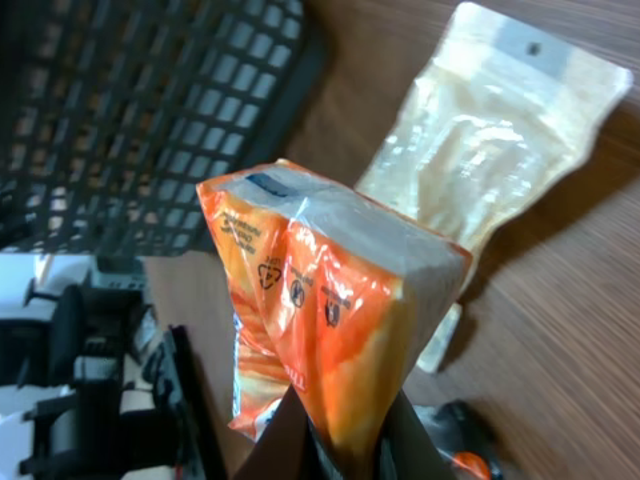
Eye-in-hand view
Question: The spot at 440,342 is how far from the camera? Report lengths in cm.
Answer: 27.8 cm.

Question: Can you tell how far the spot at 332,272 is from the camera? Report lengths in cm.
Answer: 6.3 cm.

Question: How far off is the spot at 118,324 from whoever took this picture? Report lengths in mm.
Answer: 2339 mm.

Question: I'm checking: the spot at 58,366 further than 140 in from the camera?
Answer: No.

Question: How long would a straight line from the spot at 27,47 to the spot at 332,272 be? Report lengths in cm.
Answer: 38.4 cm.

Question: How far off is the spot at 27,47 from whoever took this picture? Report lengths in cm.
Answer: 33.8 cm.

